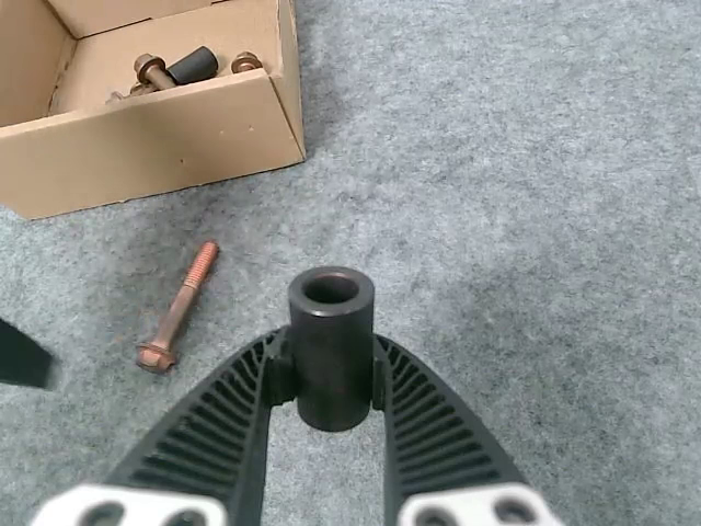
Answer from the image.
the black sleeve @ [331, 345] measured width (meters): 0.020
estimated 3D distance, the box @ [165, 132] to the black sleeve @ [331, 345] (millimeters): 199
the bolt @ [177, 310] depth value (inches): 10.1
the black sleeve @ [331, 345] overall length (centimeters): 4.3
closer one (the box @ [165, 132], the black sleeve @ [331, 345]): black sleeve
